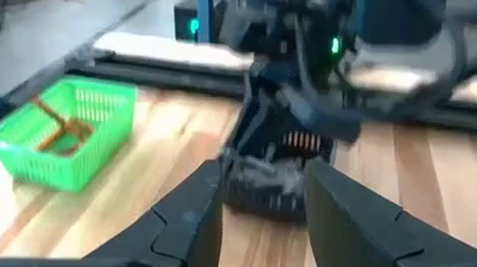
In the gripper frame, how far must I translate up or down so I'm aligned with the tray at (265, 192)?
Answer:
147 millimeters down.
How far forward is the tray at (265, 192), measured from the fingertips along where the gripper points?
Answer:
235 millimeters.
